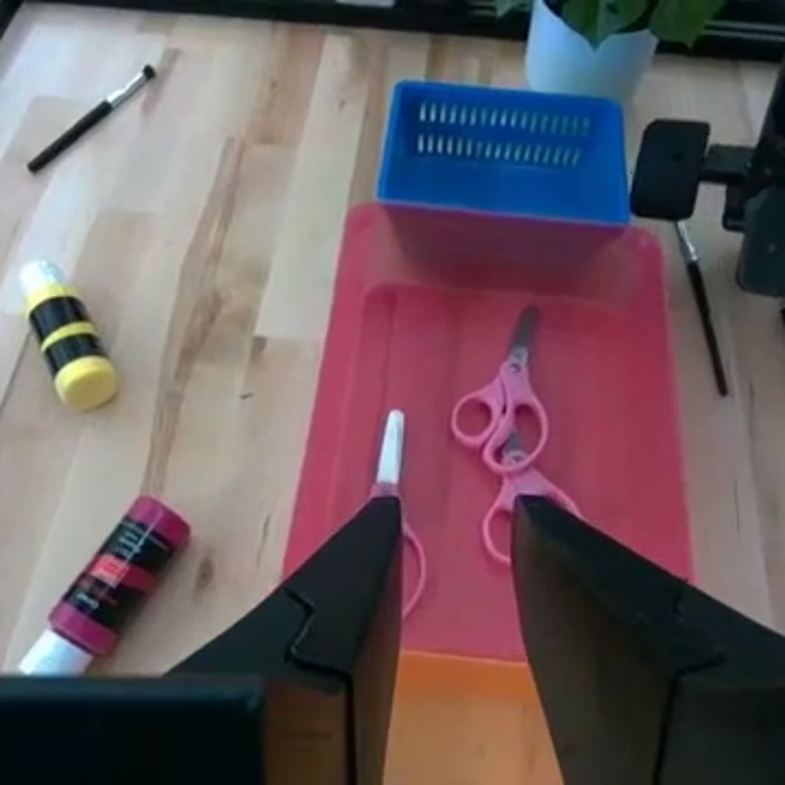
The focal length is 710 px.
<question>Looking at the image, does the yellow bottle @ x=75, y=356 sit to the right of the end effector?
A: No
B: Yes</question>
<answer>A</answer>
<question>Forward gap along the tool axis between gripper tips and the yellow bottle @ x=75, y=356?
A: 21.5in
B: 40.1in
C: 11.5in
D: 6.2in</question>
<answer>C</answer>
